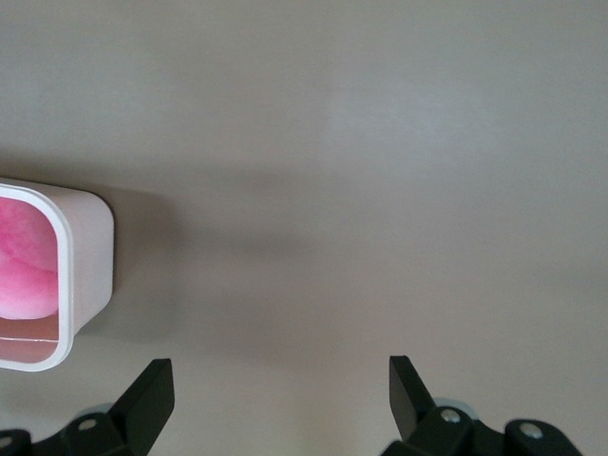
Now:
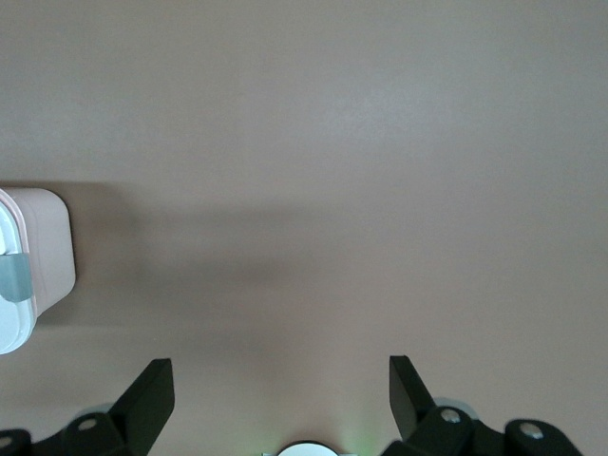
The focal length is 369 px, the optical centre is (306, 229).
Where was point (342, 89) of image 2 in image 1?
[449, 129]
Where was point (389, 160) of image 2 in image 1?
[486, 216]
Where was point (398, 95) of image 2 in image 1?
[512, 145]
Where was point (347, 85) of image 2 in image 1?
[455, 125]
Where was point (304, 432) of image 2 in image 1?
out of view
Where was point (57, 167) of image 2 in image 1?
[108, 169]
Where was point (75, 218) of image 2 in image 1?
[121, 227]
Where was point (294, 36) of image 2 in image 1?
[405, 60]
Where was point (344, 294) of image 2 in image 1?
[407, 352]
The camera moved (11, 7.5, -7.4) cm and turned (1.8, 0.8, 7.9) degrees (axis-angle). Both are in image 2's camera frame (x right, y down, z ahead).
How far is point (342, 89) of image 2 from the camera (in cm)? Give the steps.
Same point in image 1: (449, 129)
Lens distortion: small
With the camera's turn undone = (449, 129) rotated by (-1.8, -0.8, -7.9) degrees = (428, 124)
Parallax in x = 428 - 342 = 86 px
Pixels from centre = 428 - 306 = 122 px
Depth = (focal length * move right - pixels from centre * move ahead) / parallax = (369 * 11 - 122 * (-7.4)) / 86 = (4059 - (-902.8)) / 86 = 4961.8 / 86 = 57.7 cm
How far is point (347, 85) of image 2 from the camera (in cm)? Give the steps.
Same point in image 1: (455, 125)
Lens distortion: small
With the camera's turn undone = (455, 125) rotated by (-1.8, -0.8, -7.9) degrees = (433, 119)
Parallax in x = 433 - 347 = 86 px
Pixels from centre = 433 - 306 = 127 px
Depth = (focal length * move right - pixels from centre * move ahead) / parallax = (369 * 11 - 127 * (-7.4)) / 86 = (4059 - (-939.8)) / 86 = 4998.8 / 86 = 58.1 cm
